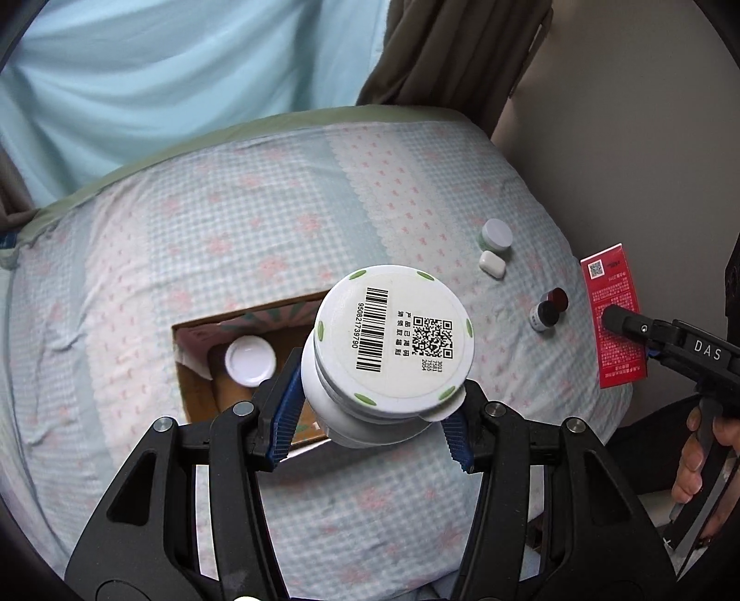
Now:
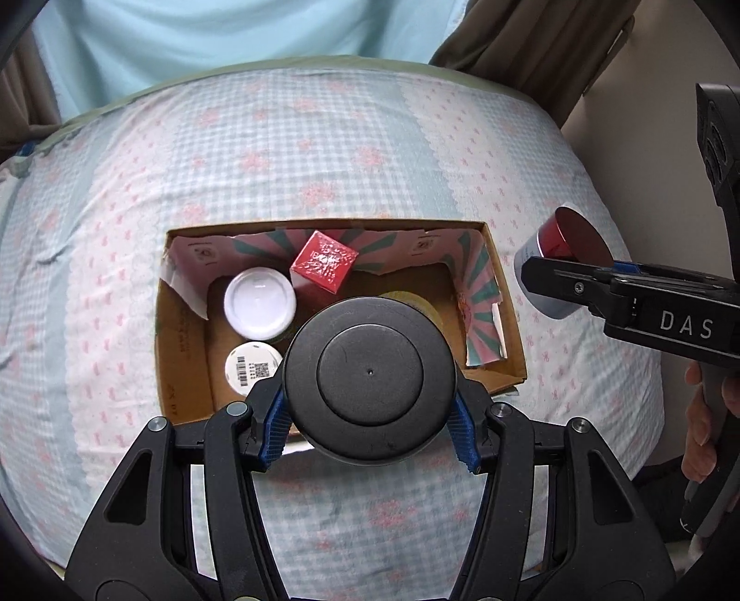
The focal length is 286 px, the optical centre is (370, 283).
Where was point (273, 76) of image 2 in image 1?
[218, 155]
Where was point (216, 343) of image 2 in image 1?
[222, 394]
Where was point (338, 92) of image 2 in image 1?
[275, 161]
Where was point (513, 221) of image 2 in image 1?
[439, 250]
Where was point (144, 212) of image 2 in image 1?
[141, 300]
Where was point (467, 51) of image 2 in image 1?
[390, 83]
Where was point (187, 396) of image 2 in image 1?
hidden
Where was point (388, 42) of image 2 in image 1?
[318, 85]
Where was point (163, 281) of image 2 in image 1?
[178, 362]
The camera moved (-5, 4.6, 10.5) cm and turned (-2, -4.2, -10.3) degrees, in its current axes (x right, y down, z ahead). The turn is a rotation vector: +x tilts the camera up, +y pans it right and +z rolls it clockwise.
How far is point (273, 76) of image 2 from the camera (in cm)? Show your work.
Same point in image 1: (218, 155)
Lens distortion: too large to triangulate
Depth by eye ~ 42.1 cm
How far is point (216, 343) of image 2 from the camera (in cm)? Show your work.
Same point in image 1: (222, 394)
Lens distortion: too large to triangulate
Depth by eye ~ 26.7 cm
